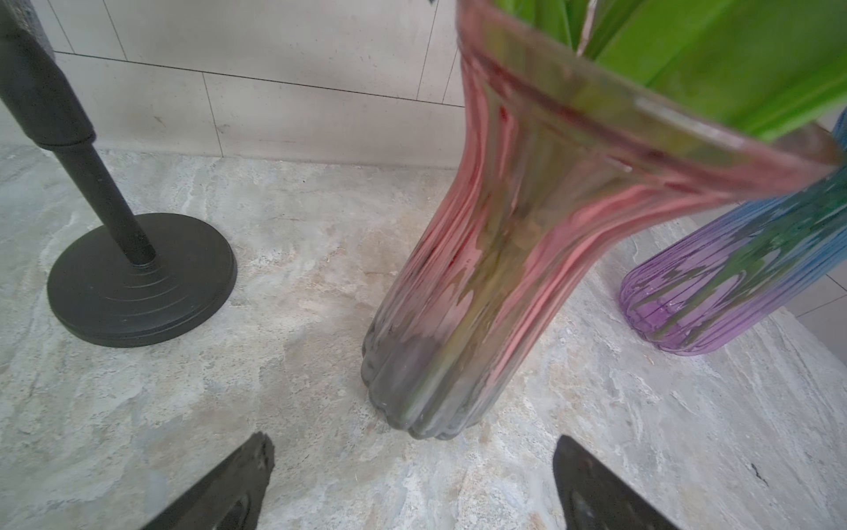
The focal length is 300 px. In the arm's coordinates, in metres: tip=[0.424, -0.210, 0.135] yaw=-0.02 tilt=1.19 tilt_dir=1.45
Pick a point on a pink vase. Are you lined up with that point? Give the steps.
Pink vase: at (481, 274)
Spot straight below the gripper: (365, 495)
Offset right in the image ≈ 0.024 m
Offset up in the image ≈ 0.053 m
Image right, in the arm's axes = (cos(yaw), sin(yaw)) = (cos(-0.02), sin(-0.02)) = (1.000, -0.020)
Image up, in the arm's axes = (-sin(yaw), cos(yaw)) = (0.020, 1.000)
Move = offset right × image right + offset up × image up = 0.024 × (1.000, -0.020) + 0.053 × (0.020, 1.000) = (0.025, 0.053) m
New position = tip + move = (0.424, -0.210) + (0.025, 0.053) = (0.449, -0.157) m
Length of the move = √(0.025² + 0.053²) = 0.059 m
Lined up (within 0.02 m)? 0.059 ≥ 0.02, so no
